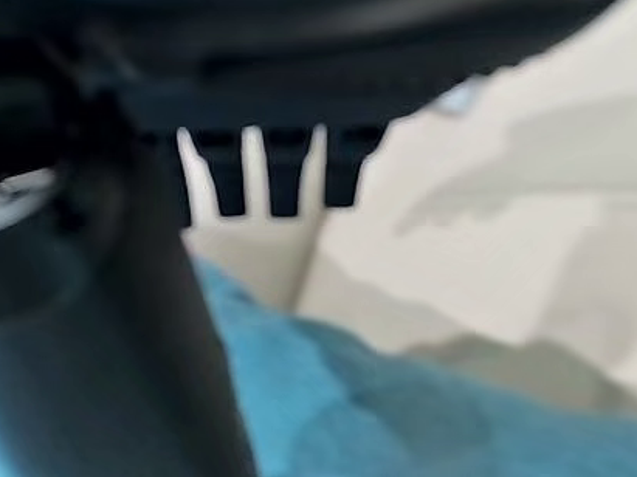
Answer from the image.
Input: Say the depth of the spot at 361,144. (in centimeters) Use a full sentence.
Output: The z-distance from the camera to the spot at 361,144 is 11.3 centimeters.
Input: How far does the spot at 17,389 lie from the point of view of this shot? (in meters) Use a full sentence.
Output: From where the picture was taken, the spot at 17,389 is about 0.062 meters away.
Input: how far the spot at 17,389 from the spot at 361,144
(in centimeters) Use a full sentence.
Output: The real-world distance between the spot at 17,389 and the spot at 361,144 is approximately 8.4 centimeters.
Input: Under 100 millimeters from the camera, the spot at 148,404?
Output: Yep
